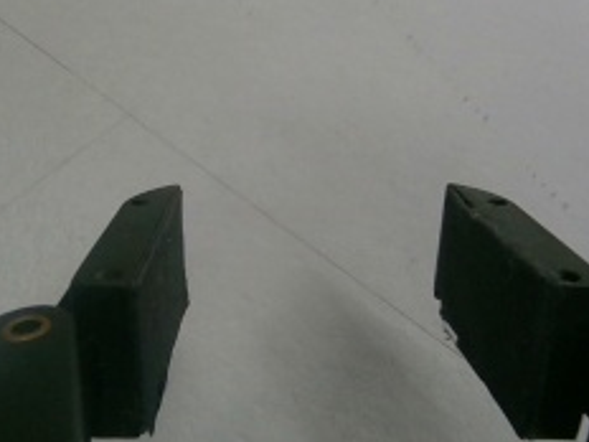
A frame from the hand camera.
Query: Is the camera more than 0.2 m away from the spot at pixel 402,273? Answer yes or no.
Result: no
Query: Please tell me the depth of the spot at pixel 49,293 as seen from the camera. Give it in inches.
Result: It's roughly 5.2 in from the lens.
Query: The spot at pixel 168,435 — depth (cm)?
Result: The camera is 11.7 cm from the spot at pixel 168,435.
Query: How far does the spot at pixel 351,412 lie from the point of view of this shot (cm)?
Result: Maybe 12.2 cm.
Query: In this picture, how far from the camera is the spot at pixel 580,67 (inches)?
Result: Roughly 7.3 in.
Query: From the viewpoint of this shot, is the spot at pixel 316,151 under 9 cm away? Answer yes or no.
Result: no
